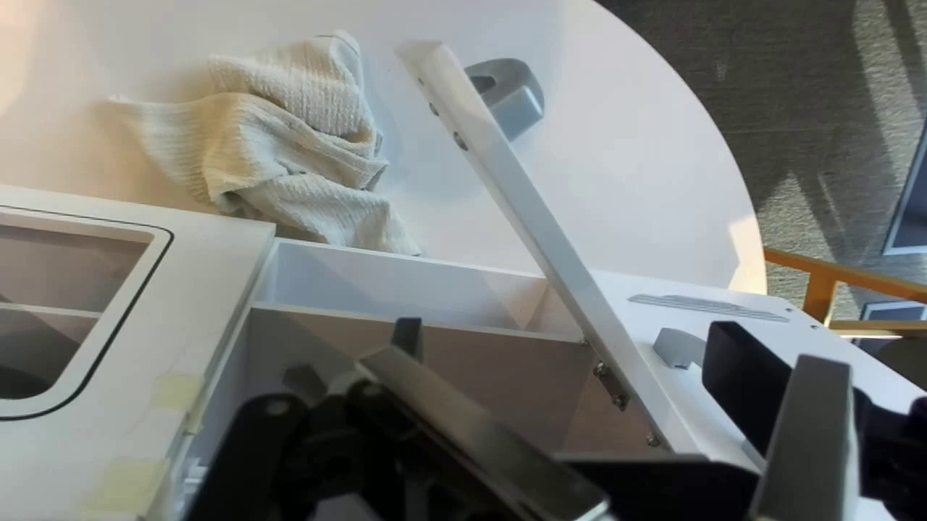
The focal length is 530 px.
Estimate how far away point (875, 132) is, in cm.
137.3
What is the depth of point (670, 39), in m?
1.20
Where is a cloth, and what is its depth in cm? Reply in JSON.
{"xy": [269, 147], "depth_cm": 41.8}
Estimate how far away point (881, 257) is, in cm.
153.7
